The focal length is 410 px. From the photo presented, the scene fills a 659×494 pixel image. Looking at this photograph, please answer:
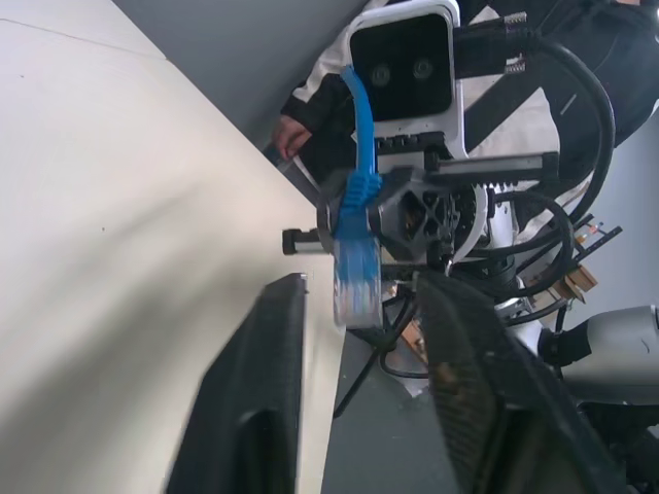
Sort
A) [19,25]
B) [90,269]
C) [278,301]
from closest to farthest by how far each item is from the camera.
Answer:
[278,301] < [90,269] < [19,25]

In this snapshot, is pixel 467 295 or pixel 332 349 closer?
pixel 467 295

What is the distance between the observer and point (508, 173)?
14.3 cm

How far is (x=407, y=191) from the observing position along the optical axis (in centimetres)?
12.9

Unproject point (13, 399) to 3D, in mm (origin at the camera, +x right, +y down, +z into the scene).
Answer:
(-124, 60, 158)

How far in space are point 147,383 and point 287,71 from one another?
0.81 meters

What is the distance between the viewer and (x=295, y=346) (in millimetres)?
76

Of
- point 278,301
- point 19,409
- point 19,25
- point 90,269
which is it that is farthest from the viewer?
point 19,25

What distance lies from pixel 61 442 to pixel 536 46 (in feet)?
0.82

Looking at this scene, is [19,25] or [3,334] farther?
[19,25]

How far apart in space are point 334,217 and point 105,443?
0.488 ft

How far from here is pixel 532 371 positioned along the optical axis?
0.239ft

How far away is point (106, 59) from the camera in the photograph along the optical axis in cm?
43.3

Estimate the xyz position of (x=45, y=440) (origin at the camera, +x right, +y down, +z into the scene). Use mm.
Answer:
(-111, 76, 157)

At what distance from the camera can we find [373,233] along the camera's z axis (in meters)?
0.11

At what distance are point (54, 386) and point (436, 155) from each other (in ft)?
0.65

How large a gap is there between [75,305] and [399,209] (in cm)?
17.8

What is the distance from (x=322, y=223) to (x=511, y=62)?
0.397 ft

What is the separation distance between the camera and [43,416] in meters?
0.16

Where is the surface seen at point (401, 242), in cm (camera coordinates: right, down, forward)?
(2.3, -0.2, 13.1)

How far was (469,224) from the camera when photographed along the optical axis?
0.630ft

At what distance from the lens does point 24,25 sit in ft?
1.15

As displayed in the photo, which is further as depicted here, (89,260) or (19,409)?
(89,260)
